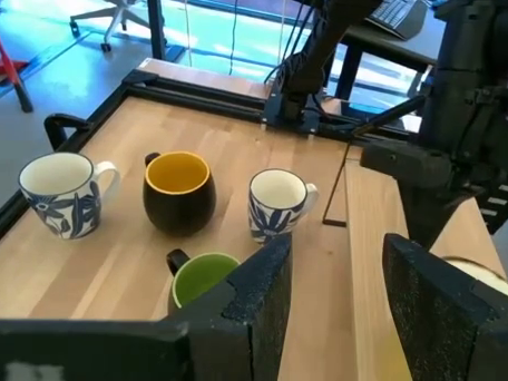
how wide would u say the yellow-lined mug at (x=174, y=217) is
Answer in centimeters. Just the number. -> 9.9
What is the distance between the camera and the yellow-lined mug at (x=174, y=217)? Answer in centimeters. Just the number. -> 51.4
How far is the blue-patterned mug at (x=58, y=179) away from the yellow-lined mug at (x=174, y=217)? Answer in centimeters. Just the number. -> 15.8
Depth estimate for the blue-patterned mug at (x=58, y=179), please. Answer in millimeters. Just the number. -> 480
